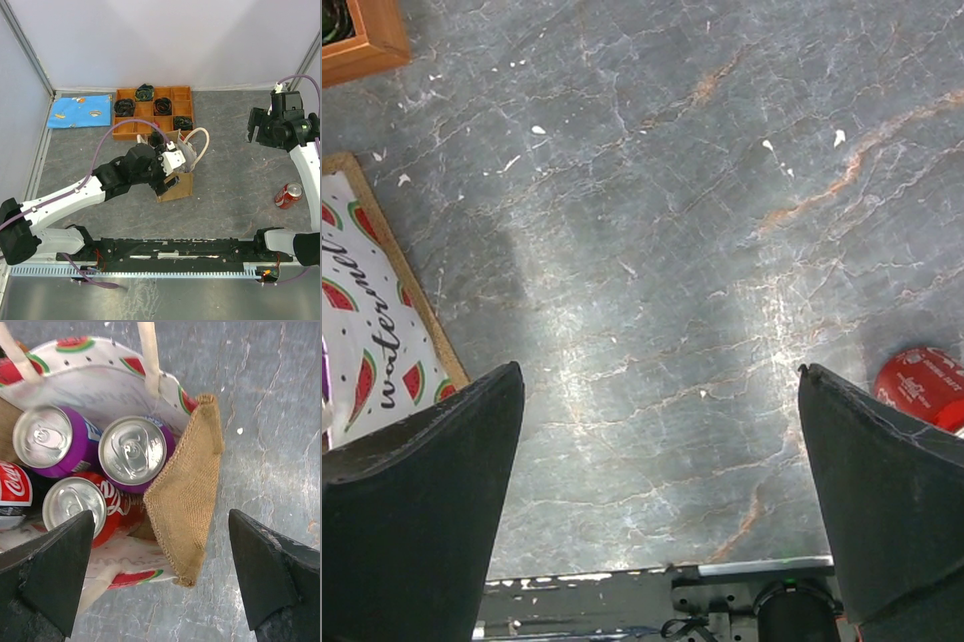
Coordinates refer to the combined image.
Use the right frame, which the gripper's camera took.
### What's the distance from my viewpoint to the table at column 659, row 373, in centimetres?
Around 40.2 cm

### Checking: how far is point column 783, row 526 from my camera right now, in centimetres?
Around 41.6 cm

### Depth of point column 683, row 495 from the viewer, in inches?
Around 16.6 in

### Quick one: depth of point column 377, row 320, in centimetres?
Around 33.4 cm

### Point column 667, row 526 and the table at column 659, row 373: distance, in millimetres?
Around 134 mm

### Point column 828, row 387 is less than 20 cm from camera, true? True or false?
True

